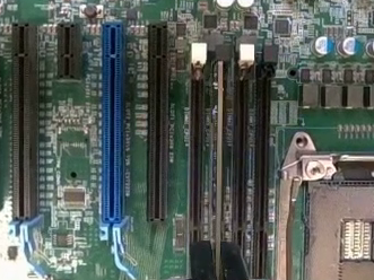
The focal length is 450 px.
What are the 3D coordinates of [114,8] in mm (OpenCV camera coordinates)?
(-34, -62, 204)

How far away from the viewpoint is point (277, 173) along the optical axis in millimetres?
212

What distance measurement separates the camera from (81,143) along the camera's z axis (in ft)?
0.69

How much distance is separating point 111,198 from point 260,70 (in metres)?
0.09

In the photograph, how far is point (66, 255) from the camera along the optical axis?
8.40 inches

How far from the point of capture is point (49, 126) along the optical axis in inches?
8.20

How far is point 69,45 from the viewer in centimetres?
19.6

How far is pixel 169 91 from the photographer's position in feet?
0.68

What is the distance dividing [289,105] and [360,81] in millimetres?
36

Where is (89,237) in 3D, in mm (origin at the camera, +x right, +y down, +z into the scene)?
(-46, 46, 213)

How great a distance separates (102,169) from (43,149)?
3.0 cm

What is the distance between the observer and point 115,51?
19.6 centimetres

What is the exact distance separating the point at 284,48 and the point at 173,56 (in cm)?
5.2

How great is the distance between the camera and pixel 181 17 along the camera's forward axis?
0.20 metres

